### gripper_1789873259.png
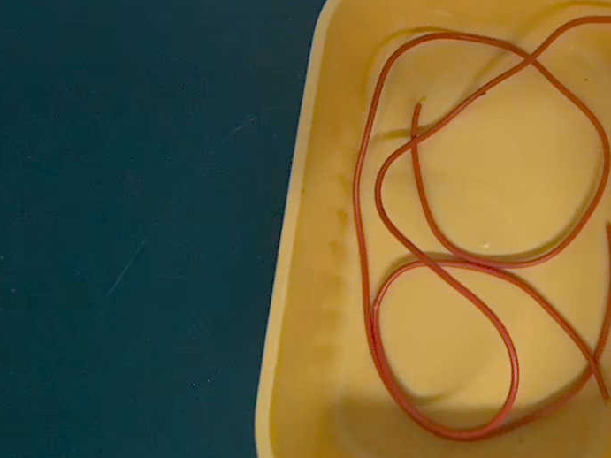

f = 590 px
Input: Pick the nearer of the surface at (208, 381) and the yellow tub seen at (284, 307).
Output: the yellow tub seen at (284, 307)
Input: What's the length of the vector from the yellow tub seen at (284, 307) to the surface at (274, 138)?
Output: about 11.8 cm
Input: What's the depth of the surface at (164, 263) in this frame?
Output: about 36.1 cm
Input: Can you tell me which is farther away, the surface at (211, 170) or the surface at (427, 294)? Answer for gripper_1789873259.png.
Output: the surface at (211, 170)
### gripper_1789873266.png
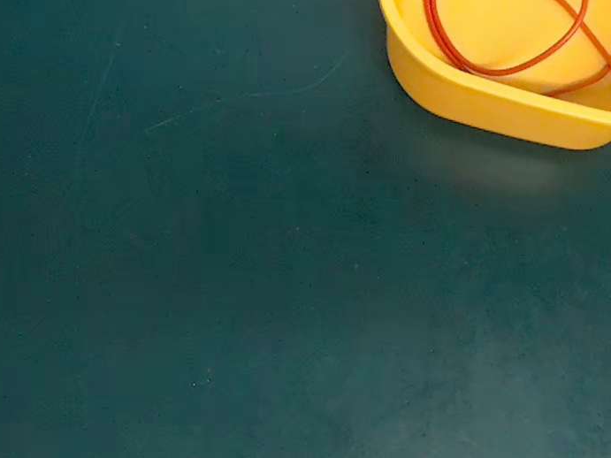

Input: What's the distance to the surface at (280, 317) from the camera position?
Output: about 29.2 cm
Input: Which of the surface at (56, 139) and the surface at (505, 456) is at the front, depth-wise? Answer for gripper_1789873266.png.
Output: the surface at (505, 456)
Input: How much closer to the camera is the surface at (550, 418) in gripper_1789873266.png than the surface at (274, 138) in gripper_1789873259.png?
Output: 7.8 cm
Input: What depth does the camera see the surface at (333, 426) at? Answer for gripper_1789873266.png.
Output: about 28.0 cm
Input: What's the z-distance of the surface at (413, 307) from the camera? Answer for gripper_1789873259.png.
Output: about 30.9 cm
